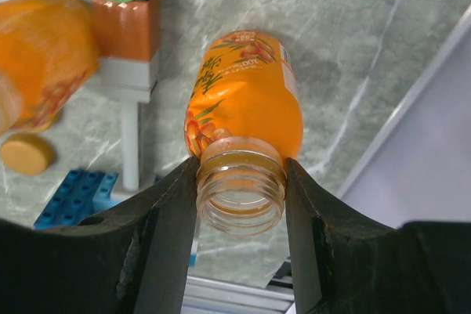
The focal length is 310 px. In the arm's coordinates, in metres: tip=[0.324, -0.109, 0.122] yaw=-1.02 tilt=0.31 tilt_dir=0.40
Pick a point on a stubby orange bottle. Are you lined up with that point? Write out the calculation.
Stubby orange bottle: at (243, 110)
Spot straight below the gripper: (241, 162)
Offset right in the image ≈ 0.002 m
Offset up in the image ≈ 0.025 m
Image right, in the arm's axes = (cos(yaw), sin(yaw)) = (cos(-1.02), sin(-1.02)) = (0.523, -0.852)
Image up, in the arm's axes = (-sin(yaw), cos(yaw)) = (0.852, 0.523)
Move = offset right × image right + offset up × image up = 0.002 × (0.523, -0.852) + 0.025 × (0.852, 0.523) = (0.022, 0.011) m
New position = tip + move = (0.324, -0.109) + (0.022, 0.011) = (0.346, -0.098) m
Length of the move = √(0.022² + 0.011²) = 0.025 m
Lined up (within 0.02 m)? 0.025 ≥ 0.02, so no
